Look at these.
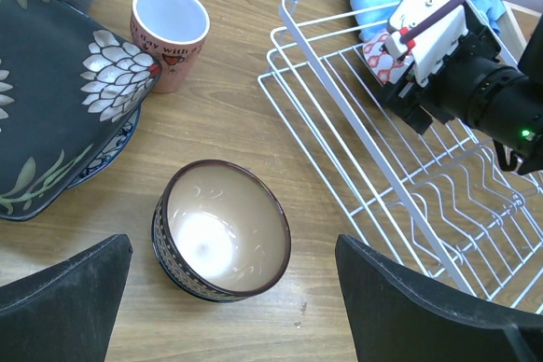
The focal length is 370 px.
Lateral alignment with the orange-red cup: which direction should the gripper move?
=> Left
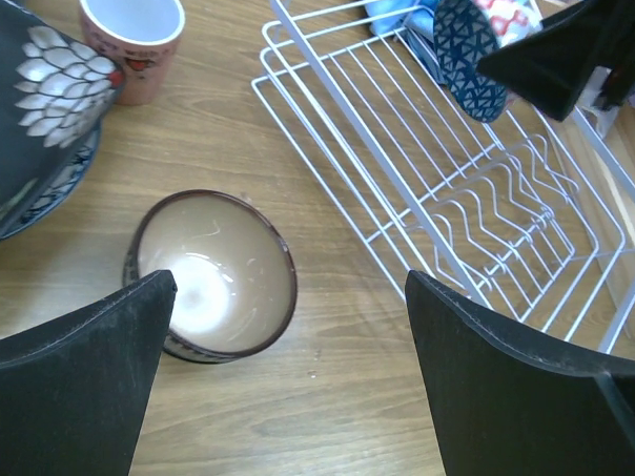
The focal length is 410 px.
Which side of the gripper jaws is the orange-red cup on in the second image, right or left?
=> Left
